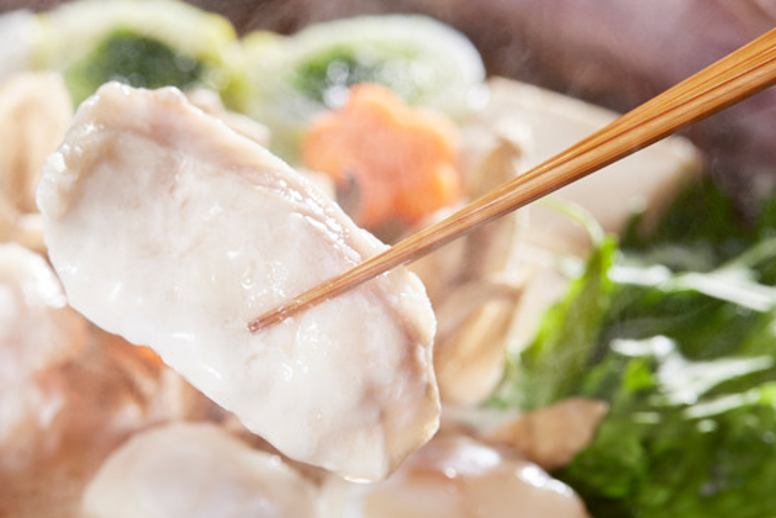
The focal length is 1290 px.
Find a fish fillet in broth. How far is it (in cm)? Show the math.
Position in the image: (231, 263)
Opposite edges: (70, 132), (423, 441)
Size in pixels = sqrt((423 - 70)^2 + (441 - 132)^2) = 469 px
Physical size ≈ 6.2 cm
Distance from the camera = focal length * physical size / size in pixels = 1290 * 6.2 / 469 = 17.1 cm
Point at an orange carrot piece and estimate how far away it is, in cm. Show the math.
Position in the image: (387, 155)
Opposite edges: (314, 120), (460, 194)
Size in pixels = sqrt((460 - 314)^2 + (194 - 120)^2) = 164 px
Physical size ≈ 3.6 cm
Distance from the camera = focal length * physical size / size in pixels = 1290 * 3.6 / 164 = 28.3 cm
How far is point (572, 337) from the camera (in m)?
0.234
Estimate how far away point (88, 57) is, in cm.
29.6
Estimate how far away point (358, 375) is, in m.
0.167
